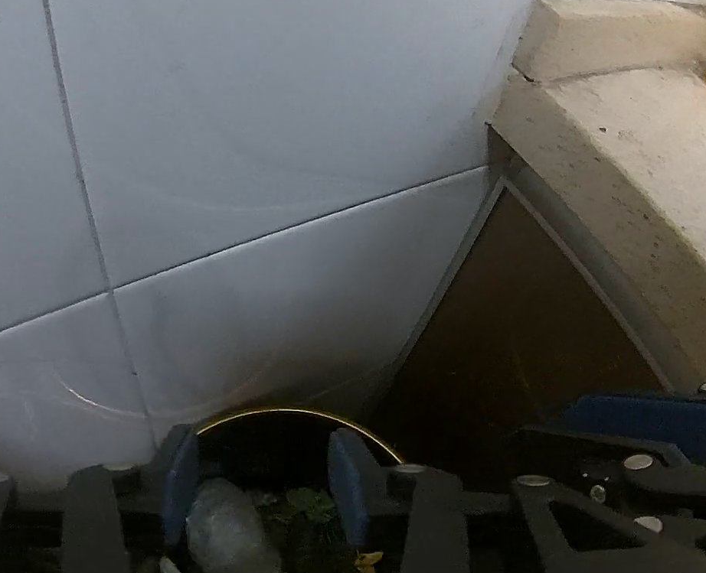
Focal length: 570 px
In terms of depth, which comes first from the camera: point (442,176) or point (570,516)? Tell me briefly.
Between point (442,176) and point (570,516), the one that comes first in depth is point (570,516).
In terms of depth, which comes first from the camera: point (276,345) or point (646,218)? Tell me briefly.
Between point (276,345) and point (646,218), the one that comes first in depth is point (646,218).
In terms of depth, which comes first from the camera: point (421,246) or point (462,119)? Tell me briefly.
Between point (421,246) and point (462,119), the one that comes first in depth is point (462,119).
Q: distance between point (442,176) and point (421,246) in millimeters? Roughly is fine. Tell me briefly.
Point (421,246) lies at a distance from point (442,176) of about 62 millimeters.
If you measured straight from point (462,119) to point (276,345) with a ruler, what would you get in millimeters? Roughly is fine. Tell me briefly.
Measured point to point, point (462,119) and point (276,345) are 182 millimeters apart.
